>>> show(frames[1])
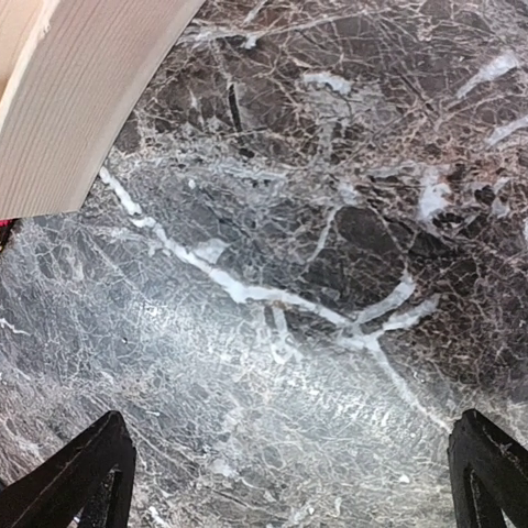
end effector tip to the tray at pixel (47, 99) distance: 12.7 centimeters.
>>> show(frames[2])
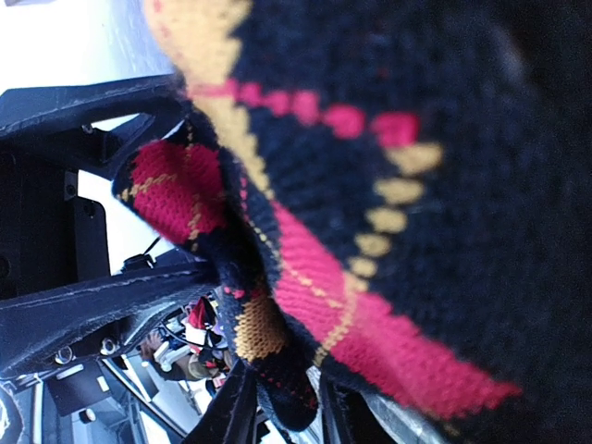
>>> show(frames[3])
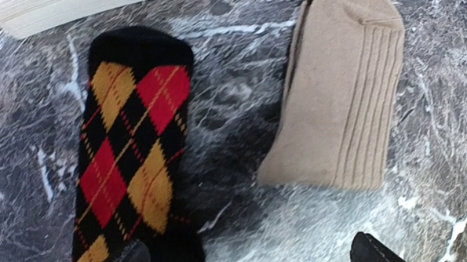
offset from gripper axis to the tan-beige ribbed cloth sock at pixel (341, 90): 6.2 centimeters to the right, then 3.0 centimeters up.
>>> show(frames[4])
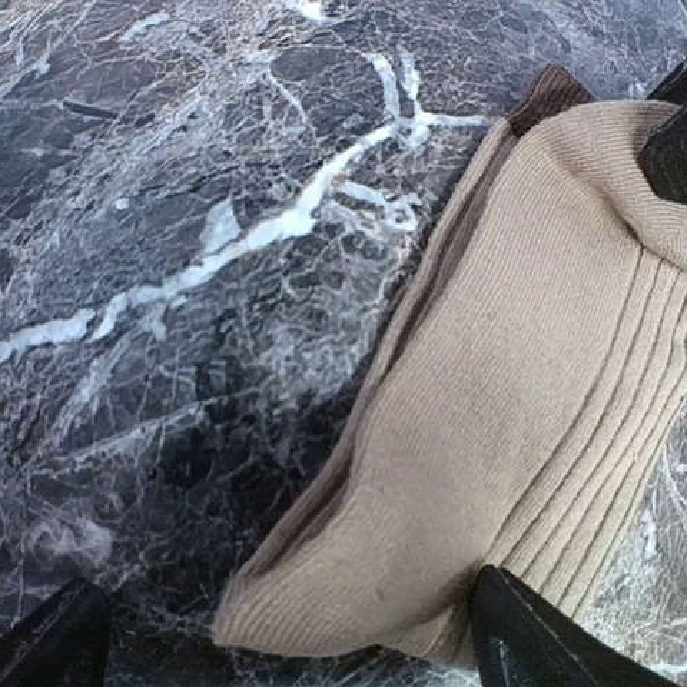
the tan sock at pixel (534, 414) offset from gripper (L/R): 5.6 centimeters to the right.
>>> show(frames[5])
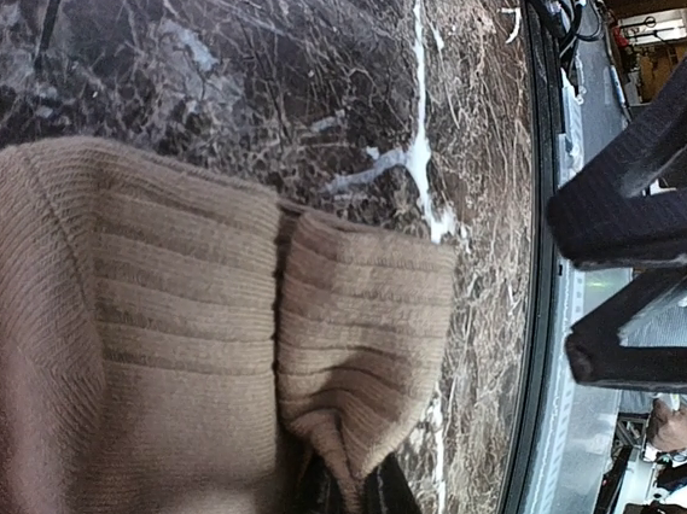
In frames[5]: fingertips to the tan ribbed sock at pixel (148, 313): 3.4 centimeters to the left, then 5.1 centimeters up, then 1.1 centimeters back.
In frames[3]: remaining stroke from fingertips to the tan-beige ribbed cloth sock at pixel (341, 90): 10.0 centimeters.
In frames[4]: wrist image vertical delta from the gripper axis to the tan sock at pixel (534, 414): 3.1 centimeters up.
